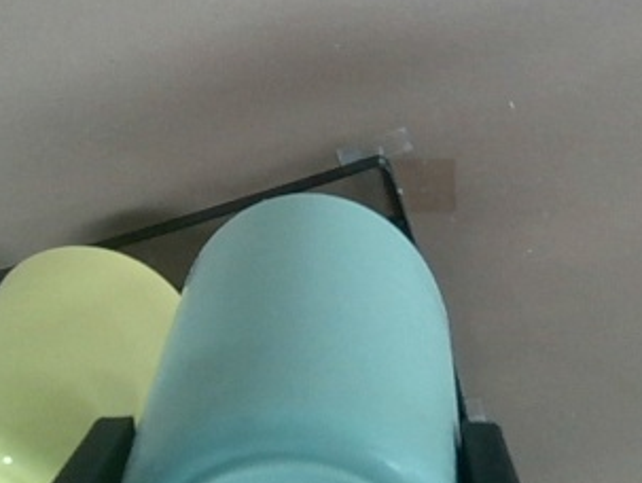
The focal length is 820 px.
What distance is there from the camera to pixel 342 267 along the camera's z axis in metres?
0.180

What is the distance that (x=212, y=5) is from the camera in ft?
1.043

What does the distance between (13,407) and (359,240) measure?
9.8 centimetres

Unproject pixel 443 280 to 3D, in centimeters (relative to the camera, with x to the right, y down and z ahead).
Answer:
(5.3, 1.7, 35.6)

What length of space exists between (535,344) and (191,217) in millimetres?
160

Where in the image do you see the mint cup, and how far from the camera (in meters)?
[291, 437], 0.130 meters

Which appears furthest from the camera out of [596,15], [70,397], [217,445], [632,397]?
[632,397]

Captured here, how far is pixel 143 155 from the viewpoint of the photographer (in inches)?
13.43

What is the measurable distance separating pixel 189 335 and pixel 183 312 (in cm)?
1.5

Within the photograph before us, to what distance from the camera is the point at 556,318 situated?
36.0 cm

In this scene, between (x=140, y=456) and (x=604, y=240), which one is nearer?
(x=140, y=456)

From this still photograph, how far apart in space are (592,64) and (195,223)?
175 millimetres

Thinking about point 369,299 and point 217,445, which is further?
point 369,299

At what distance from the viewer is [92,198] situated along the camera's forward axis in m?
0.349

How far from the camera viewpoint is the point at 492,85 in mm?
325

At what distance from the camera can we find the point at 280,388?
140mm

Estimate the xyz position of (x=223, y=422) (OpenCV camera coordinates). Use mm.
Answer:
(-15, 28, 134)

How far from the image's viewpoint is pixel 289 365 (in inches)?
5.75
